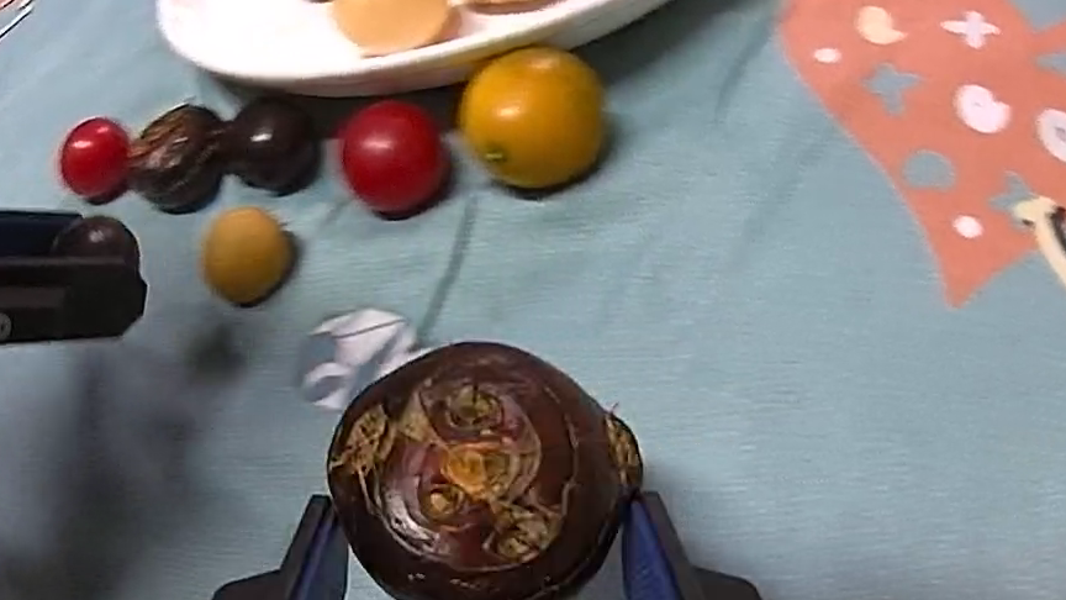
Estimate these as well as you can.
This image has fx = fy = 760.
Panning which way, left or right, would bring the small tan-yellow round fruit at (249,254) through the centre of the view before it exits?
left

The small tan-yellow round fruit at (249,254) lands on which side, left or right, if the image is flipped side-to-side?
right

